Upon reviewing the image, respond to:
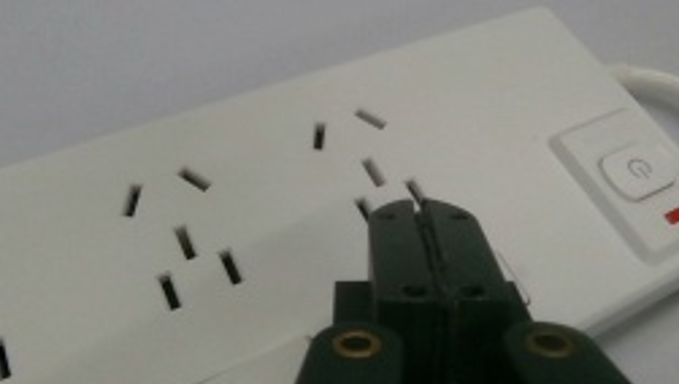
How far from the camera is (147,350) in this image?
0.109 meters

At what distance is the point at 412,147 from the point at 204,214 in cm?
5.1

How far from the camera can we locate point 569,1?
214 mm

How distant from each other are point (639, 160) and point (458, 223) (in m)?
0.071

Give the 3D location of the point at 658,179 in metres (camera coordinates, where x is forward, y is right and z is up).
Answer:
(0.138, 0.076, 0.003)

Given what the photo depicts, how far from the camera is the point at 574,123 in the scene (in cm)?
14.9

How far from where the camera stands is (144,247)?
0.396 feet

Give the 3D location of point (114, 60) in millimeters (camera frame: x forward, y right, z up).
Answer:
(183, -68, 40)

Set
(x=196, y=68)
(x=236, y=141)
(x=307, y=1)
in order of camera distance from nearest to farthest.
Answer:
(x=236, y=141) < (x=196, y=68) < (x=307, y=1)

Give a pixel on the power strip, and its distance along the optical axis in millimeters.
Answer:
[193,217], 125 millimeters

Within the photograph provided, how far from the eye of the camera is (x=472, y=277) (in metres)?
0.082

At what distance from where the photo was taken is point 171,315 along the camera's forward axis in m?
0.113

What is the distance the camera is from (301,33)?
19.5 centimetres

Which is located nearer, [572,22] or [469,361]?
[469,361]

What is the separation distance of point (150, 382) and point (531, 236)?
0.084 metres

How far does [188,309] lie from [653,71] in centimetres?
15.6

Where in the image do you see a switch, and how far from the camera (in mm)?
[634, 171], 139 mm

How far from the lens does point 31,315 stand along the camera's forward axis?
111mm

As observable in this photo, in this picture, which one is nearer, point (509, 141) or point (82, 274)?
point (82, 274)
